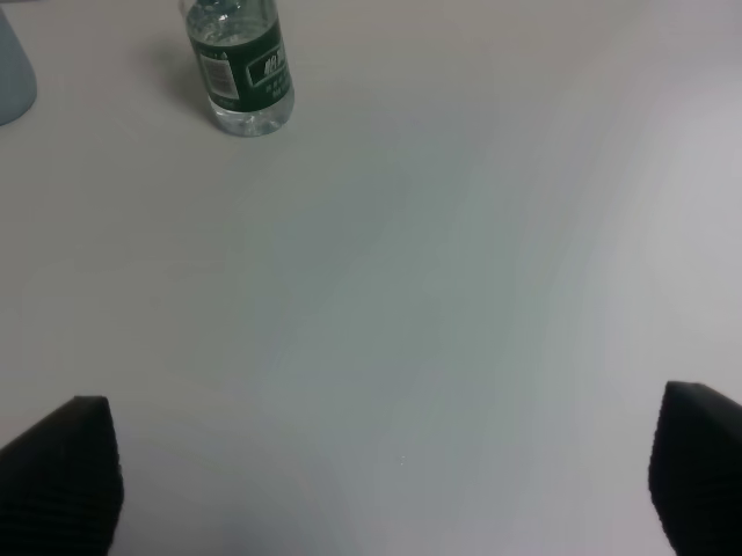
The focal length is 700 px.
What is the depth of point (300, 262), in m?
0.42
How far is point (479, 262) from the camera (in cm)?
41.0
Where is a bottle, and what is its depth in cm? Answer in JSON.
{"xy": [235, 34], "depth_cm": 42.8}
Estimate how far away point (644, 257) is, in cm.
40.5
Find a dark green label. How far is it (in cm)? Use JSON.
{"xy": [246, 75], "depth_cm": 44.9}
